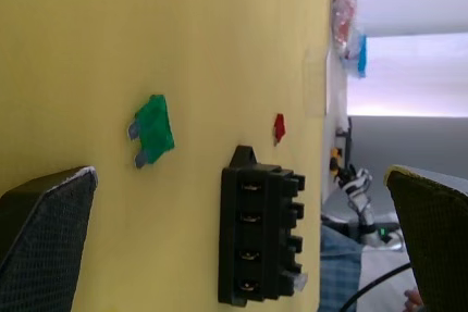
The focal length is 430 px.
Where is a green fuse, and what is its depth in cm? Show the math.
Location: (150, 125)
Opposite edges: (144, 105), (155, 160)
Apparent size = √((155 - 144)² + (160 - 105)²) = 56 px
Real size ≈ 1.7 cm
Depth = focal length × real size / apparent size = 430 × 1.7 / 56 = 13.1 cm
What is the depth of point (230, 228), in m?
0.201
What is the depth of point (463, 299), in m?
0.071
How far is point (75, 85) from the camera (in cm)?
9.9
